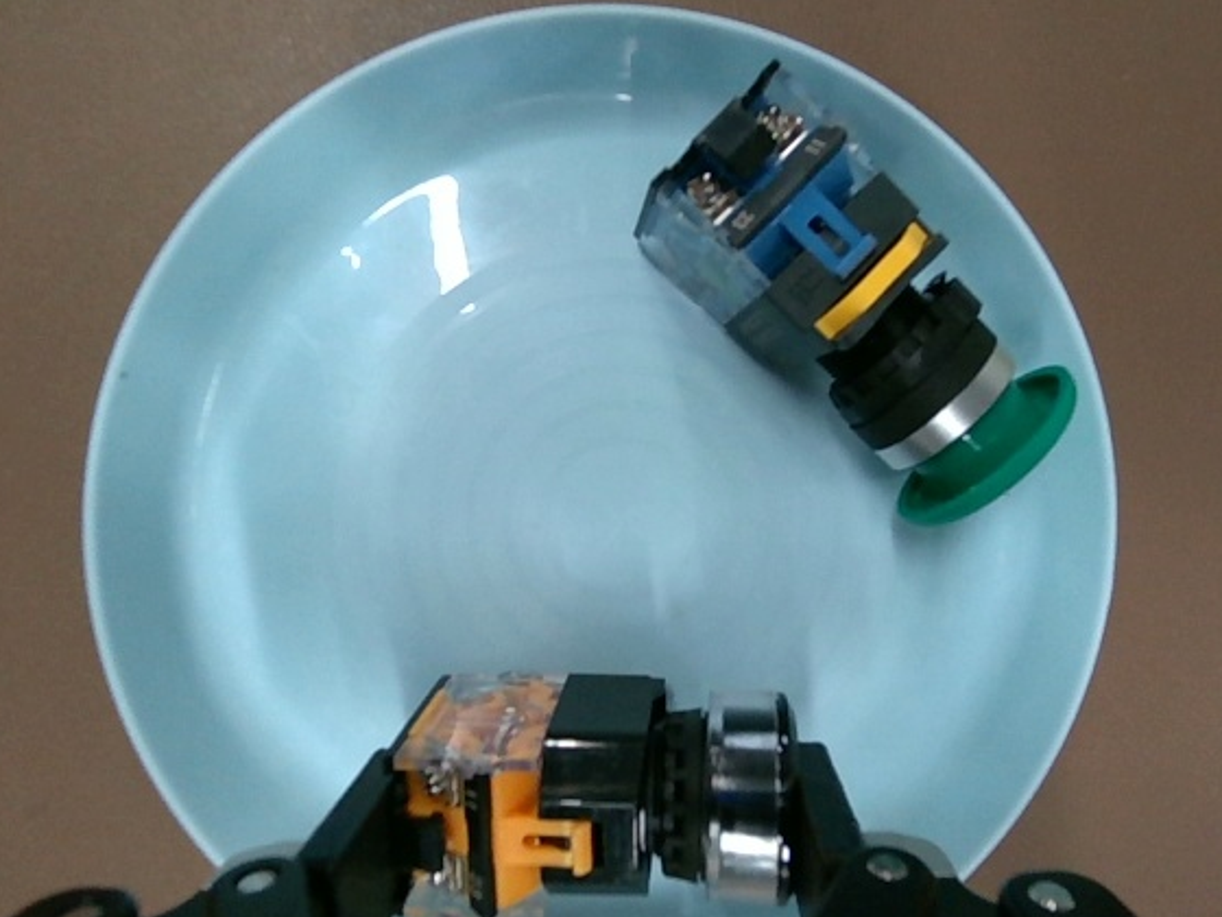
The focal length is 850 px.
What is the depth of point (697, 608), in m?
0.171
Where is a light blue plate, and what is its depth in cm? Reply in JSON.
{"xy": [417, 435], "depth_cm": 16.6}
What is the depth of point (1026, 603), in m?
0.169
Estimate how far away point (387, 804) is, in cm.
13.8
